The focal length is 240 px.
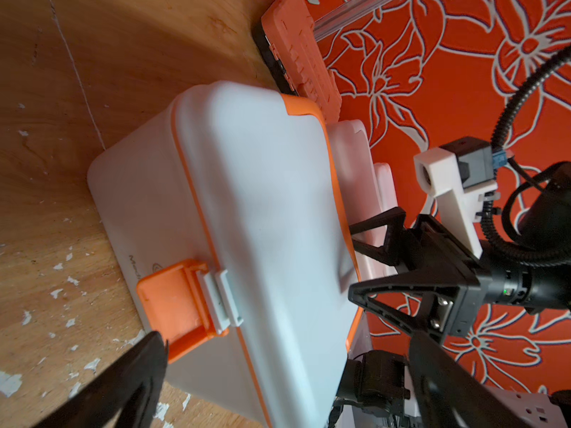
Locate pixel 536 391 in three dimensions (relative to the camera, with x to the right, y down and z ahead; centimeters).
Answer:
(60.3, 39.8, 57.9)

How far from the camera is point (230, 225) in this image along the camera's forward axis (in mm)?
128

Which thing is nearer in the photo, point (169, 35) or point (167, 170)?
point (167, 170)

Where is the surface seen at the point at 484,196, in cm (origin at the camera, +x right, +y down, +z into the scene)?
(16.0, -1.3, 19.0)

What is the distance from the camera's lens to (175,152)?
0.12m

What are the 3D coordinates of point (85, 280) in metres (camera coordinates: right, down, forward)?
(-0.152, 0.047, 0.185)

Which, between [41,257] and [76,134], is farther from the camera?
[76,134]

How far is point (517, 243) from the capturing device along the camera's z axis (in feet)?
0.74

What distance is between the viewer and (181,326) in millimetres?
138

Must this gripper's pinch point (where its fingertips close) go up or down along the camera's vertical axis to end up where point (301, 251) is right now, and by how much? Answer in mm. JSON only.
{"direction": "up", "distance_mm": 25}

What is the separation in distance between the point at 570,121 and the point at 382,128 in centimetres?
35.8

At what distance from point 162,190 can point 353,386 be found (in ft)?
1.58

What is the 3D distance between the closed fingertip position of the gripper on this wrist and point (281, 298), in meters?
0.04

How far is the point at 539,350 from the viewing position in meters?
0.56

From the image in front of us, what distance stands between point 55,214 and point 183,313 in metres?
0.12

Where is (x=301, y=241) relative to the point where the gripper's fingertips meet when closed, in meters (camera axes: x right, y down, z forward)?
(0.010, -0.030, 0.066)

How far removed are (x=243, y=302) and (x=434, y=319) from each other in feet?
0.52

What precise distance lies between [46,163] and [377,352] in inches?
21.15

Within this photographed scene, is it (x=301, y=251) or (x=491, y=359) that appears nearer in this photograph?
(x=301, y=251)

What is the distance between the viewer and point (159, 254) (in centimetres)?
16.4

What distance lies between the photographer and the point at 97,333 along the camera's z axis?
0.19m

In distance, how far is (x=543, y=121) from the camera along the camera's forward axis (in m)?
0.48

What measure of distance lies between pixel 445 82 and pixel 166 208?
680 mm

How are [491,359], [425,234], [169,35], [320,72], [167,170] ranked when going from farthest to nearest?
[491,359], [320,72], [169,35], [425,234], [167,170]

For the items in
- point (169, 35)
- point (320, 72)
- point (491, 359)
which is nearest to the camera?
point (169, 35)

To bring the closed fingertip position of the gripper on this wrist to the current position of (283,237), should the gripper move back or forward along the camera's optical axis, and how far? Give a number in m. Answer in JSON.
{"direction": "forward", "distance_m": 0.050}

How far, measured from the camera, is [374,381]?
0.43 m
